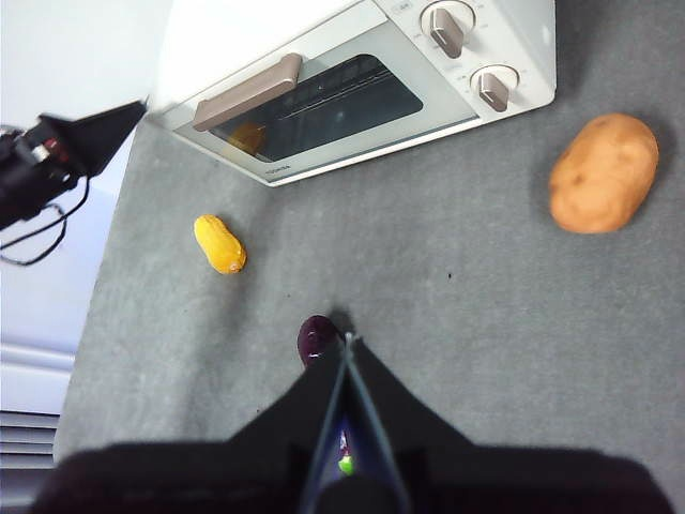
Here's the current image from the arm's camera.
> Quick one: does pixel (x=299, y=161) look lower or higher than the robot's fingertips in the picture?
higher
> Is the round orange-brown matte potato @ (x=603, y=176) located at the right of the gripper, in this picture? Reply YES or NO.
YES
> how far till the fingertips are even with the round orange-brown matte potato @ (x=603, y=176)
roughly 21.7 cm
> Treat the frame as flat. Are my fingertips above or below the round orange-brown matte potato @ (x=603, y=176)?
below
